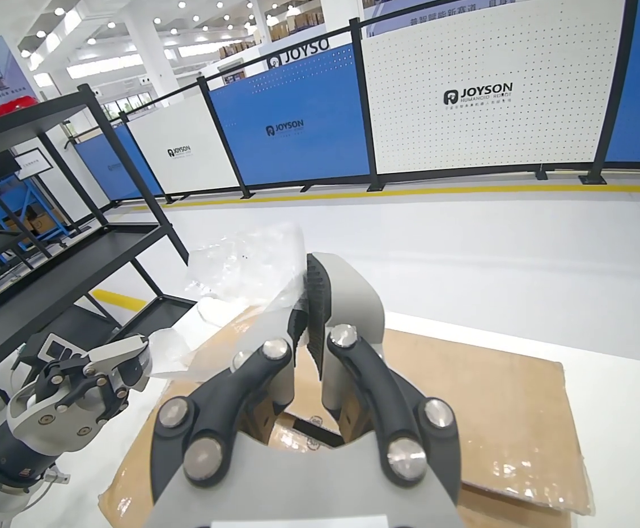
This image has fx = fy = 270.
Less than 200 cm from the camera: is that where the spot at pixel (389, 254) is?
Yes

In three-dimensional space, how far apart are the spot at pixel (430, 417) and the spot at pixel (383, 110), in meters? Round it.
They're about 2.13 m apart.

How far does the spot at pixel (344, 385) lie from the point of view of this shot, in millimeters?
Around 88 mm.

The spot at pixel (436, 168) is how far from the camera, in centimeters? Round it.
The spot at pixel (436, 168) sits about 201 cm away.

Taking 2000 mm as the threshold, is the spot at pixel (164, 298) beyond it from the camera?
No

